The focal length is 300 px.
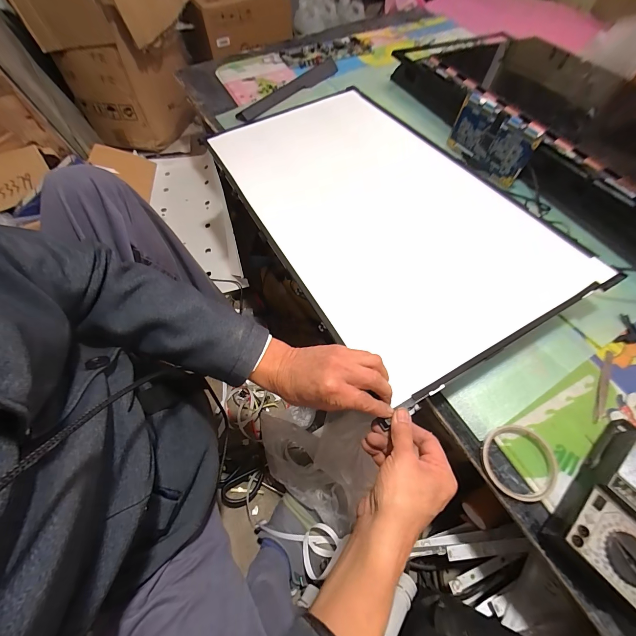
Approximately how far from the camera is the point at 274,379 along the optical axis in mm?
343

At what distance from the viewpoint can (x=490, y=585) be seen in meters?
0.493

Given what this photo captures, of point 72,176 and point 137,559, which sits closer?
point 137,559

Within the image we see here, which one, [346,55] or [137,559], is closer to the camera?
[137,559]

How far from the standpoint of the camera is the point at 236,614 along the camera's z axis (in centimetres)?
34.0

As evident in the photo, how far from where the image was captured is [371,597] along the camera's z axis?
23.1cm

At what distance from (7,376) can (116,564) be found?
183 millimetres

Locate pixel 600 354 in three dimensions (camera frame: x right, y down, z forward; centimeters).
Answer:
(43.1, 5.6, 45.1)

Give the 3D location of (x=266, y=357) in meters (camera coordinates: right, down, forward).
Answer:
(-0.060, 0.047, 0.349)

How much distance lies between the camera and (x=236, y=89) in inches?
32.78

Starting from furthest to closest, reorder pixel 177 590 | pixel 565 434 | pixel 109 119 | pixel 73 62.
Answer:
pixel 109 119 → pixel 73 62 → pixel 565 434 → pixel 177 590

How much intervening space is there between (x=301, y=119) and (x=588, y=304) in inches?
28.96

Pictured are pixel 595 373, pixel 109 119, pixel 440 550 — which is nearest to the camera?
pixel 595 373

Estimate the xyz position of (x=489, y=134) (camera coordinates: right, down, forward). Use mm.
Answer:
(360, -384, 620)

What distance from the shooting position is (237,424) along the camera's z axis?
0.654 m

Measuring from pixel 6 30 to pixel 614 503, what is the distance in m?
1.659

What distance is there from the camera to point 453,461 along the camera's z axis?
0.596 m

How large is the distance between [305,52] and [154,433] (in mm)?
1201

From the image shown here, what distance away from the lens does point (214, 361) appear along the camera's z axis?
330mm

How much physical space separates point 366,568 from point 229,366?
0.737 feet

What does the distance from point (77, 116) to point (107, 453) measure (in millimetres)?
1250

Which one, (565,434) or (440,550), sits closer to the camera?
(565,434)

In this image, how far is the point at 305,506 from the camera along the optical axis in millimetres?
524
